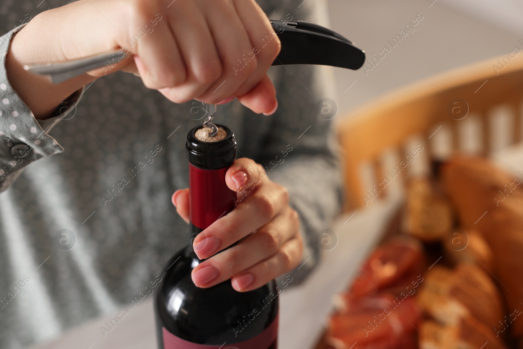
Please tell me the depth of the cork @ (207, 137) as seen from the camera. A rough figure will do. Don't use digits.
three hundred sixty-seven millimetres
